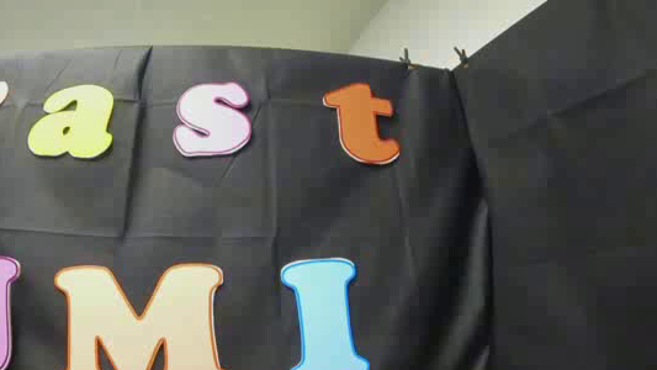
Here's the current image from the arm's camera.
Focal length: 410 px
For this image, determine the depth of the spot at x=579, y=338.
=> Estimated at 27.5in.
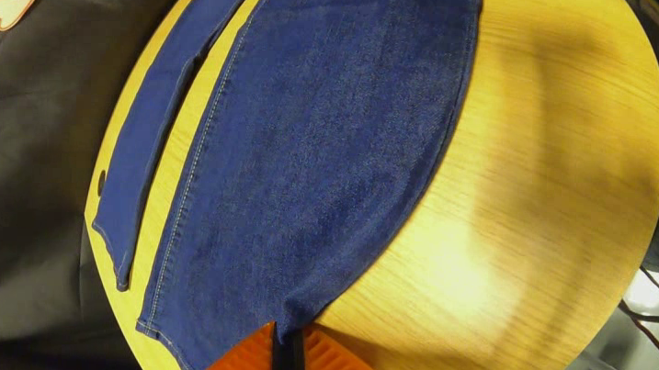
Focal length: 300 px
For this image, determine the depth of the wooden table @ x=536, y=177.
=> Estimated at 3.7in.
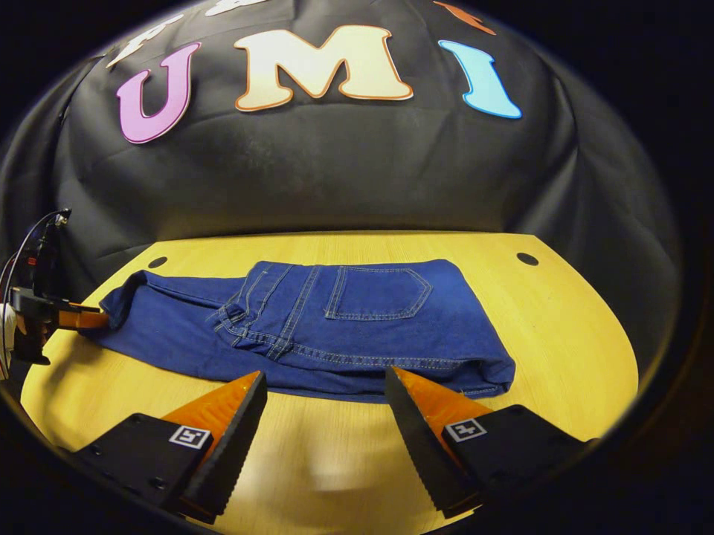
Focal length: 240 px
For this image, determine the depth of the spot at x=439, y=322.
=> Estimated at 9.8in.
